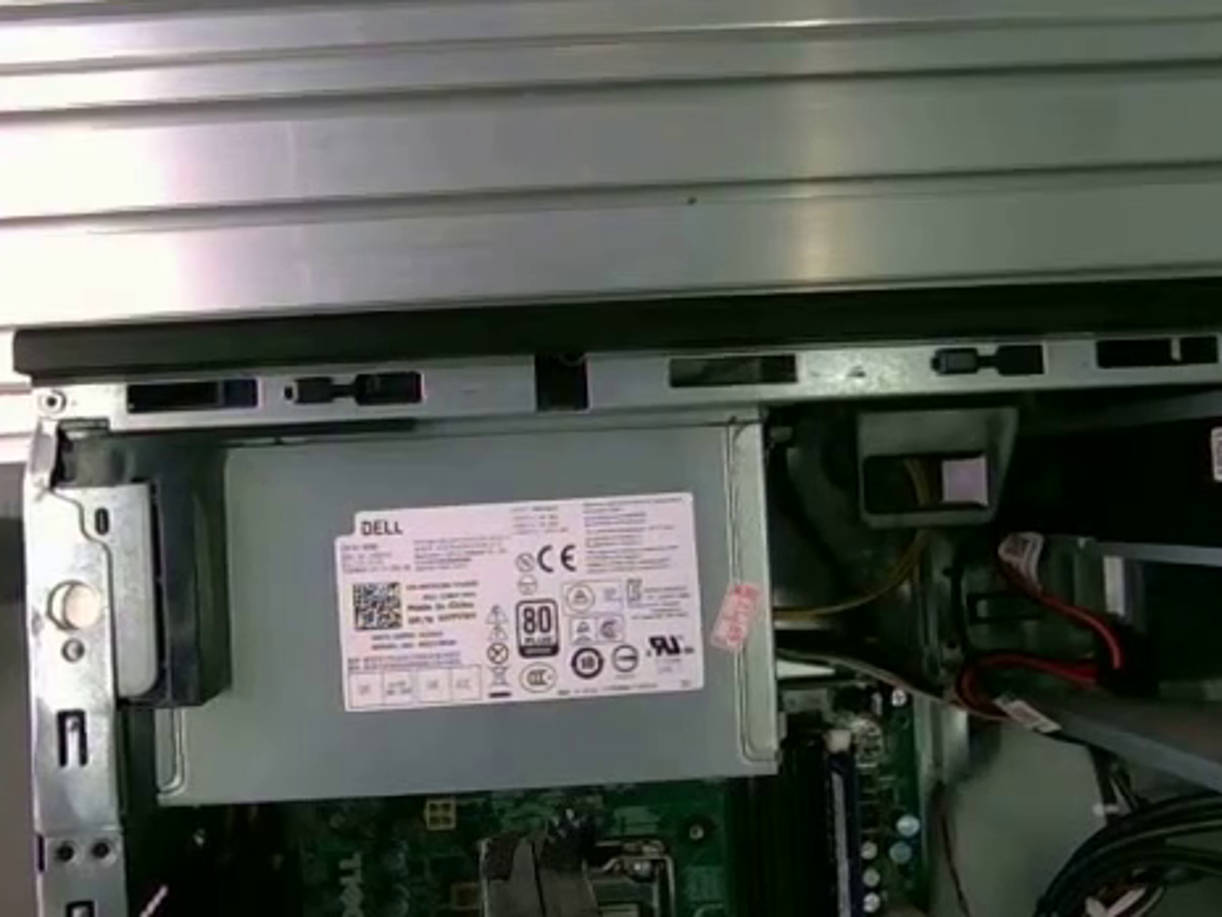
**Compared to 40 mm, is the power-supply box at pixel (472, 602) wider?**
yep

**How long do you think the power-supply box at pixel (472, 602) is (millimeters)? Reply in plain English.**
The real-world length of the power-supply box at pixel (472, 602) comes to approximately 114 mm.

